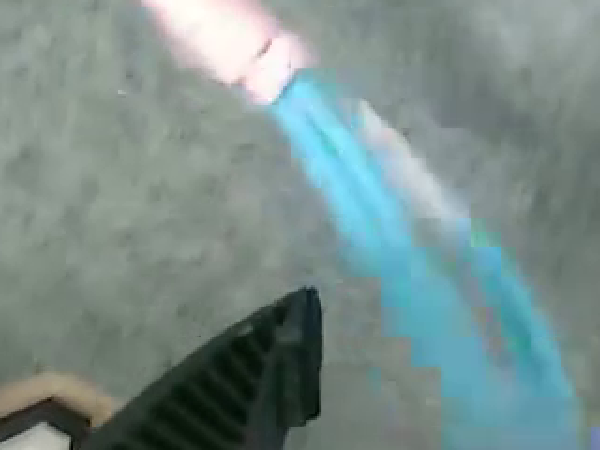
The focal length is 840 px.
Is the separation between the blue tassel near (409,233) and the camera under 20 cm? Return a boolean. False
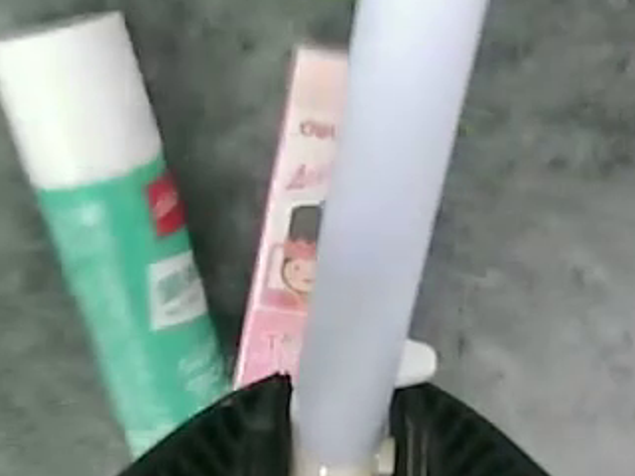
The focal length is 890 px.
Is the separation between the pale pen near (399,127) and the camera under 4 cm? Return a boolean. False
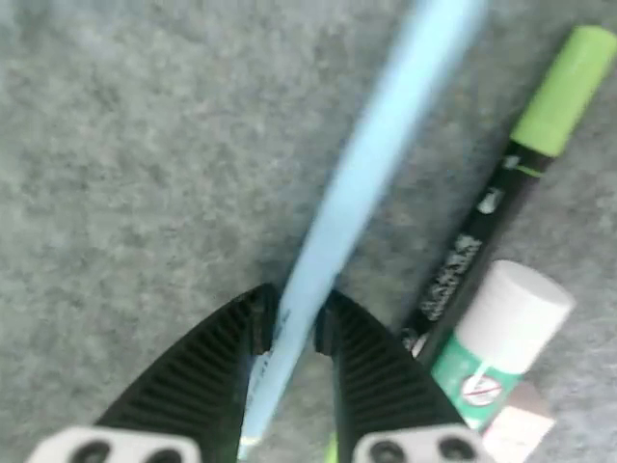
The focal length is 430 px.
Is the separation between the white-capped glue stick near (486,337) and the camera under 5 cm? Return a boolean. False
